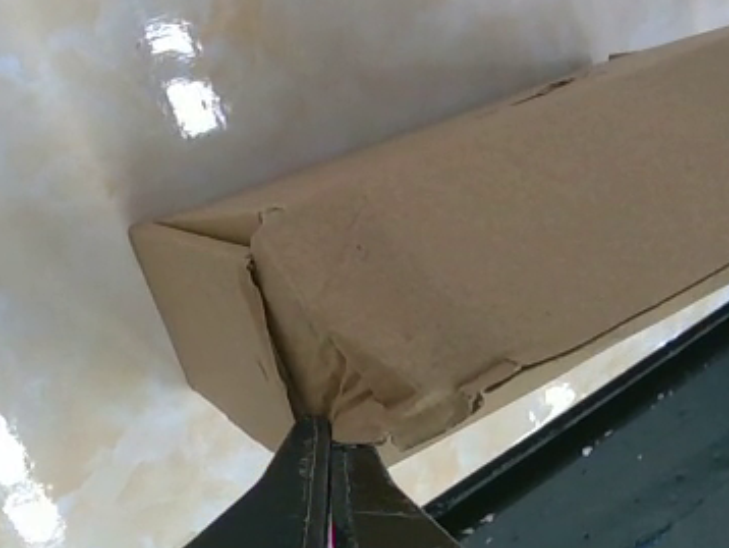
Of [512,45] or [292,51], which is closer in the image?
[292,51]

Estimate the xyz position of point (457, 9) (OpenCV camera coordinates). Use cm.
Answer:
(3.0, -8.5, 26.6)

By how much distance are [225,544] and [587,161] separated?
0.12m

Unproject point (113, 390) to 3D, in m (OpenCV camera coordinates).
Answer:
(-0.071, 0.033, 0.220)

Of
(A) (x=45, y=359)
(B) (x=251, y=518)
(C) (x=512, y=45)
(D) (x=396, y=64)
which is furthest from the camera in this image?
(C) (x=512, y=45)

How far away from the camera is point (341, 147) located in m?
0.25

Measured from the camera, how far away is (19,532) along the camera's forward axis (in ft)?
0.69

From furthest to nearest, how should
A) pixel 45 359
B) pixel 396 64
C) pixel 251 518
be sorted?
pixel 396 64
pixel 45 359
pixel 251 518

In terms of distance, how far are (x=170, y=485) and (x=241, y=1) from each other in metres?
0.14

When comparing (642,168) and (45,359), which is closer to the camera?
(642,168)

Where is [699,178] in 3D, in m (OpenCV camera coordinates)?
(0.070, -0.020, 0.171)

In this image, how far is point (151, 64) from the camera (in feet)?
0.71

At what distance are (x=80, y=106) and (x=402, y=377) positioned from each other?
12.8 cm

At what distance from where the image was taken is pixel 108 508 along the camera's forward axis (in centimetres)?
22.3

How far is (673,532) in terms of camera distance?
35.9cm

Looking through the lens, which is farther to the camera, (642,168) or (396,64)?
(396,64)

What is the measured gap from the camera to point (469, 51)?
27.1 cm

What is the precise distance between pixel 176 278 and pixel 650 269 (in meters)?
0.11

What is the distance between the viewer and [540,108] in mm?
180

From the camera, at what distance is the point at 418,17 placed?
0.26m

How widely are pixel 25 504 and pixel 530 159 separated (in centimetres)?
16.0

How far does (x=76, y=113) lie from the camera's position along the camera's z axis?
0.678ft

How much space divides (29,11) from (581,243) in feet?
0.47
